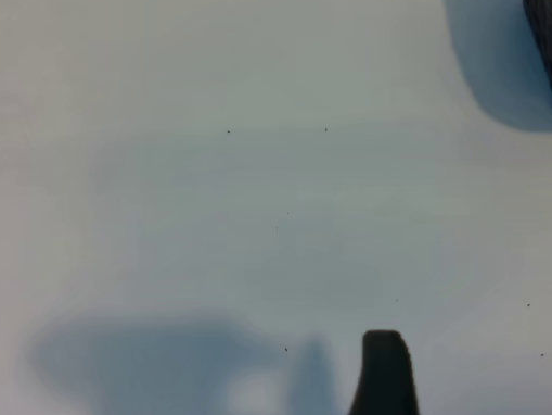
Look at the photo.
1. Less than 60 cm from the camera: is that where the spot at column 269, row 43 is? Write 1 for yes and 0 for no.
1
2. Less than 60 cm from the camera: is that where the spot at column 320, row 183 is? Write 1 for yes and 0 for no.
1
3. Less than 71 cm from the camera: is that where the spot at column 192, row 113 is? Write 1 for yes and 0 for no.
1
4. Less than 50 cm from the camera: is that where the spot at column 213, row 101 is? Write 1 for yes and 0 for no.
1
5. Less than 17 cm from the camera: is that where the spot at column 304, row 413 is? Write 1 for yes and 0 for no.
0
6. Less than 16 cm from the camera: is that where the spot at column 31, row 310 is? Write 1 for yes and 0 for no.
0
